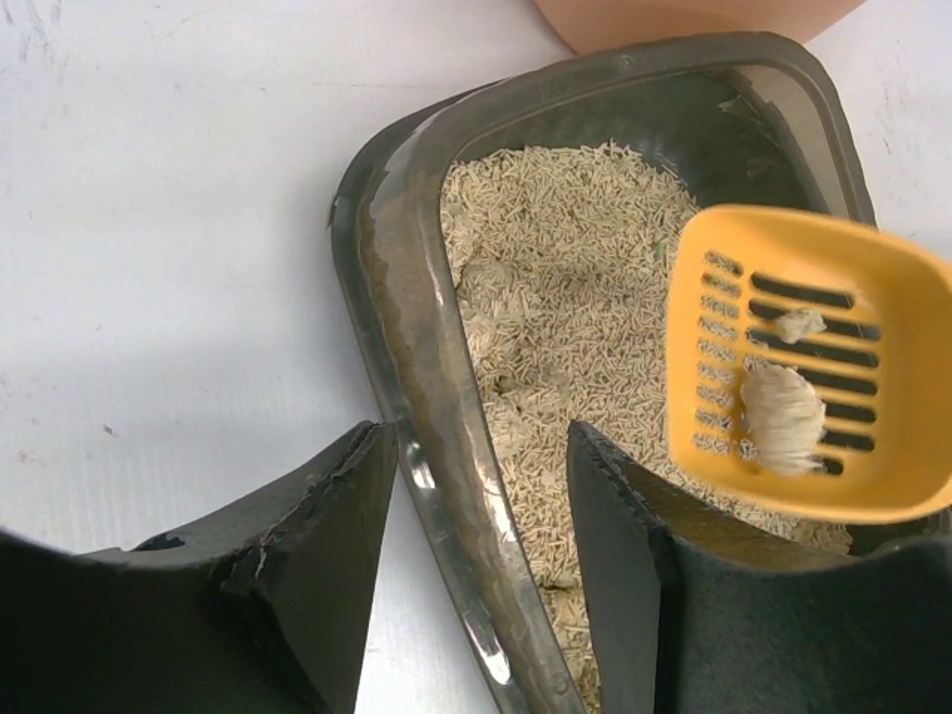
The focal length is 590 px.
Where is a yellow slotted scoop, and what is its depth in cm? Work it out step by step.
Location: (754, 264)
Endpoints: (809, 213), (809, 516)
Size in the image = 516 − 213 = 303 px
Real size ≈ 10.5 cm
Depth = focal length × real size / size in the image = 590 × 10.5 / 303 = 20.4 cm
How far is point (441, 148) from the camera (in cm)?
20.5
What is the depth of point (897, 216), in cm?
41.7
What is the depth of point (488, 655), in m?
0.234
